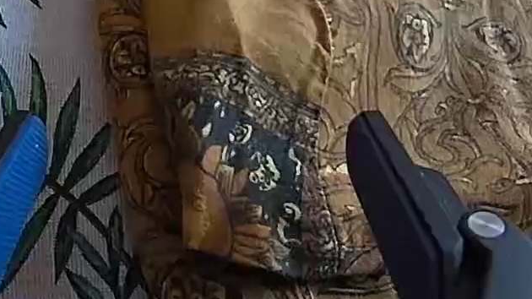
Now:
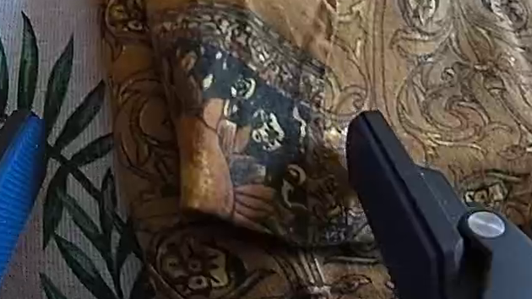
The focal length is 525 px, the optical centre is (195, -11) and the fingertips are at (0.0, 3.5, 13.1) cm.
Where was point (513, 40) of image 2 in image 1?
[506, 72]
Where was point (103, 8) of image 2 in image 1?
[107, 53]
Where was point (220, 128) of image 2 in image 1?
[219, 173]
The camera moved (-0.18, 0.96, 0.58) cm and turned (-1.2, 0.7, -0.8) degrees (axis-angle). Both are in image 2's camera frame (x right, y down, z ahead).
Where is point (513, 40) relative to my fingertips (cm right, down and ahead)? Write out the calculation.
Same point in image 1: (506, 72)
Lens distortion: too large to triangulate
Depth by eye ≈ 13.6 cm
Right of the camera ≈ 9.6 cm
Down from the camera ≈ 1.5 cm
From the fingertips = (right, down, depth) - fingertips = (9.6, 1.5, 13.6) - (0.0, 3.5, 13.1) = (9.6, -2.0, 0.5) cm
Would closing now pinch that exact spot? no
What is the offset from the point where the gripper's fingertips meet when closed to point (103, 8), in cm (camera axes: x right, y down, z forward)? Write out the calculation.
Same point in image 1: (107, 53)
Lens distortion: small
With the camera's turn undone = (107, 53) rotated by (1.2, -0.7, 0.8) degrees = (100, 41)
Parallax in y = 41 - 8 = 33 px
Pixels from centre = 41 - (-11) = 52 px
Depth = (focal length * move down - pixels from centre * move ahead) / parallax = (525 * 0.96 - 52 * 0.58) / 33 = (504 - 30.16) / 33 = 473.84 / 33 = 14.4 cm
Right of the camera = (x - centre x) * depth / focal length = (103 - 195) * 14.4 / 525 = -2.5 cm
Down from the camera = (y - centre y) * depth / focal length = (8 - (-11)) * 14.4 / 525 = 0.5 cm
From the fingertips = (right, down, depth) - fingertips = (-2.5, 0.5, 14.4) - (0.0, 3.5, 13.1) = (-2.5, -3.0, 1.3) cm
Would closing now pinch that exact spot? no
